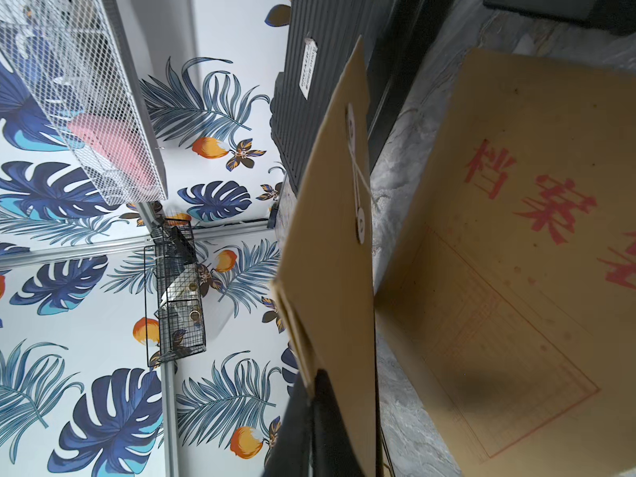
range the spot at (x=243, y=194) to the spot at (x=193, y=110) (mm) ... 335
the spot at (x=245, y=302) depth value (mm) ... 927
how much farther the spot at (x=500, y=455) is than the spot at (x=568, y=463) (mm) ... 50
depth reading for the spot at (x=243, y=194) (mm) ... 881
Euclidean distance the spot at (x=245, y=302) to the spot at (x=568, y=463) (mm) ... 848
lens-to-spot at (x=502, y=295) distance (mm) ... 232
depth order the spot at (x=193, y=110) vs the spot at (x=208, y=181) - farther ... spot at (x=208, y=181)
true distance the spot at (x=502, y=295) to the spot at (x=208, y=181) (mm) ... 752
